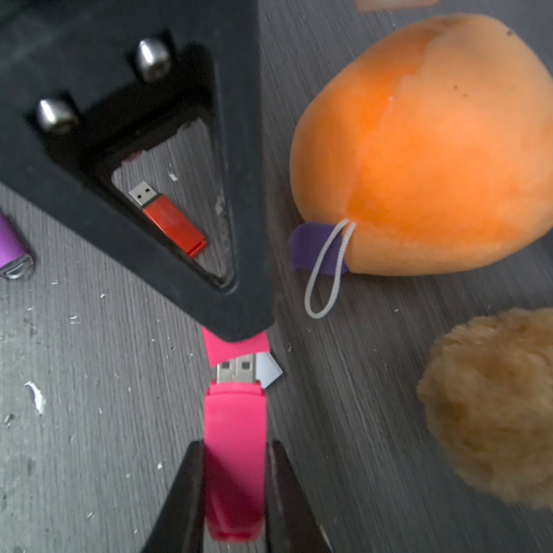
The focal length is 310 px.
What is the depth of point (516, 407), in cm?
10.6
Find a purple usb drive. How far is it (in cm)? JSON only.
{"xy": [10, 258], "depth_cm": 16.1}
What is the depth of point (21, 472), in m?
0.137
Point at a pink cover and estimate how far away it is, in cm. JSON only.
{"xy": [234, 402], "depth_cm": 8.8}
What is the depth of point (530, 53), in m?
0.121
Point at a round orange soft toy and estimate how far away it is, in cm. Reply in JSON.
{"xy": [434, 152], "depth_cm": 11.1}
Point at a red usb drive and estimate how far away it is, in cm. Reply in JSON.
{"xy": [157, 206], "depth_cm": 17.9}
